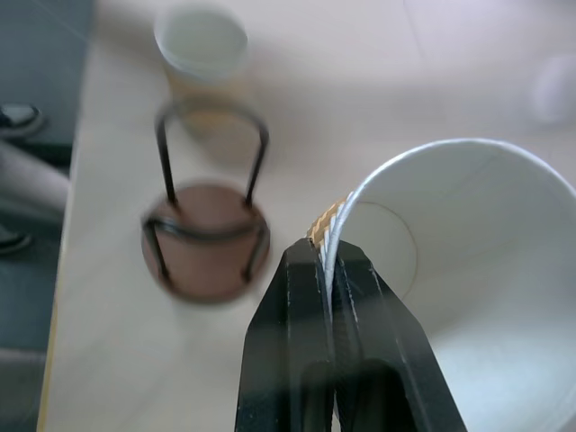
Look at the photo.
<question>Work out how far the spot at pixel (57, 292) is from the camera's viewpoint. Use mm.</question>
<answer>Roughly 263 mm.</answer>
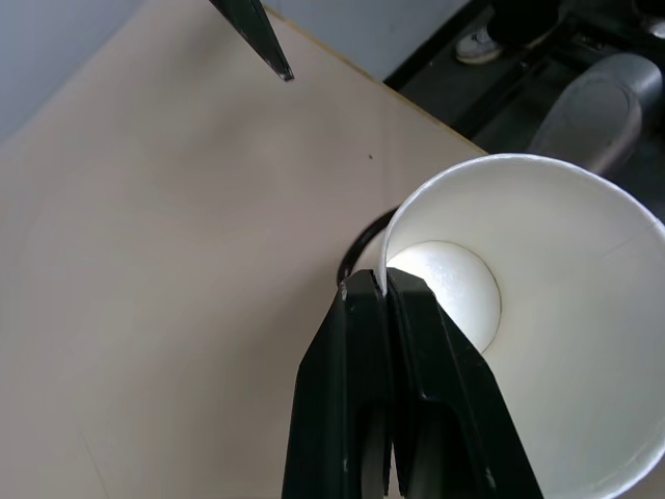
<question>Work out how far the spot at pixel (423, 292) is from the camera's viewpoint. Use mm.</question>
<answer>Roughly 76 mm.</answer>
